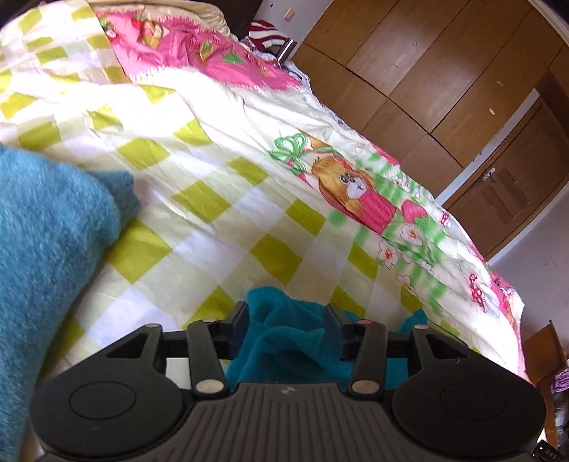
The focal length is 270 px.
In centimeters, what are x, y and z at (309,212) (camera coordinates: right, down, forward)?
(3.3, -4.9, 38.7)

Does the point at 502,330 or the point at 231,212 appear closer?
the point at 231,212

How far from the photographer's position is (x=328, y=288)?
0.31 m

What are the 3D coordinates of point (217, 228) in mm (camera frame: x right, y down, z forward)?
(-75, -19, 279)

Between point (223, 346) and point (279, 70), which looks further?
point (279, 70)

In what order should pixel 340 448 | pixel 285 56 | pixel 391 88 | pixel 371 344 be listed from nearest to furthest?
1. pixel 340 448
2. pixel 371 344
3. pixel 285 56
4. pixel 391 88

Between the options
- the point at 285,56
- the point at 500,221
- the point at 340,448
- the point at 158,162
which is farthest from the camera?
the point at 500,221

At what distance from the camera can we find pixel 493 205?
207.4 centimetres

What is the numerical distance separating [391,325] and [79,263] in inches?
13.65

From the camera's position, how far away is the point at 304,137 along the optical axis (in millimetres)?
474

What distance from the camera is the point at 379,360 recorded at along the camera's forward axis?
0.07 metres

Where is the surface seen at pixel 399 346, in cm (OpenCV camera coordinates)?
(4.3, 3.9, 9.1)

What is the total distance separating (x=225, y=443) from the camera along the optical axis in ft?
0.13

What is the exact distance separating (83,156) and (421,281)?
0.55 metres

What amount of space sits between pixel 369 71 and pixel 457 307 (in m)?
1.86

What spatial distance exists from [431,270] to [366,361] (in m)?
0.48

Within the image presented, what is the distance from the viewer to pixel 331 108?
6.070ft

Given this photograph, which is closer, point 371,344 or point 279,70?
point 371,344

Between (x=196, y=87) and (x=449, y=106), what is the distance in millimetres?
1900

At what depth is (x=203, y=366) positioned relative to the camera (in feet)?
0.23

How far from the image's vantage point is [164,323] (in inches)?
7.12

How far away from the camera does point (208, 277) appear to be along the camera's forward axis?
0.747ft

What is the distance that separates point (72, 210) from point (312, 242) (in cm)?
27.8
